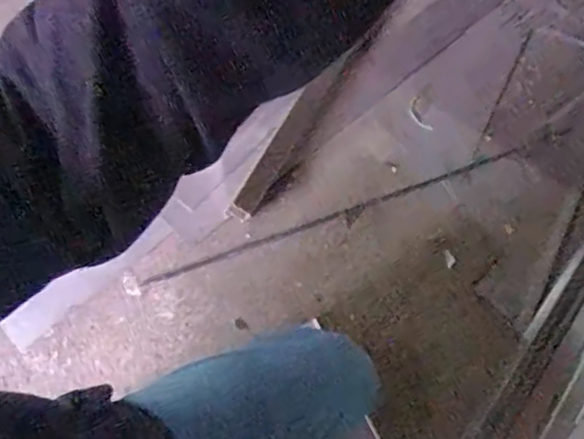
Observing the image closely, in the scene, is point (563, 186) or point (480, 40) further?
point (480, 40)

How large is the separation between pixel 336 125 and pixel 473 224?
0.989ft

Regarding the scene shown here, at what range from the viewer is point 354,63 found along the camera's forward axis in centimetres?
109.5

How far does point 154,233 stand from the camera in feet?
3.18

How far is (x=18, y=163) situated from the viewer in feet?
0.81

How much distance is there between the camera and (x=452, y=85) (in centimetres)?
111.0

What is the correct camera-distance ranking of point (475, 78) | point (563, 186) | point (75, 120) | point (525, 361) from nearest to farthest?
point (75, 120)
point (525, 361)
point (563, 186)
point (475, 78)

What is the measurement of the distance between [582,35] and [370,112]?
1.491 ft

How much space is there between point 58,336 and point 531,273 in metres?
0.77

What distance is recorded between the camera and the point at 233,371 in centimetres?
65.7

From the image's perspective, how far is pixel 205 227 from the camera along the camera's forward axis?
38.32 inches

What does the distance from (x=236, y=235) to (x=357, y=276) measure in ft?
0.70

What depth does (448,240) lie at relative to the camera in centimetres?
97.0

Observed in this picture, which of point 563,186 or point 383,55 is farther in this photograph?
point 383,55

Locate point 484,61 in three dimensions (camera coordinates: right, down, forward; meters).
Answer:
(0.382, -0.313, 1.138)

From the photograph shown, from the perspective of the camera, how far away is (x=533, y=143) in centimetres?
104.6

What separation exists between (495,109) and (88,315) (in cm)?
81.2

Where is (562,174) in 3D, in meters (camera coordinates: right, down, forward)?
(0.479, -0.080, 1.015)

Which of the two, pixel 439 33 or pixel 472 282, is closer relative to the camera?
pixel 472 282

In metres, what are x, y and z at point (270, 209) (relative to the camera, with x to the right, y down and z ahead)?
(-0.037, -0.018, 0.985)

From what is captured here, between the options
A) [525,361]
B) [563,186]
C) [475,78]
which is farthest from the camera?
[475,78]

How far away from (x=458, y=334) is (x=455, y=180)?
27.5 cm

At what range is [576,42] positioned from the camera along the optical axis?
1.12m
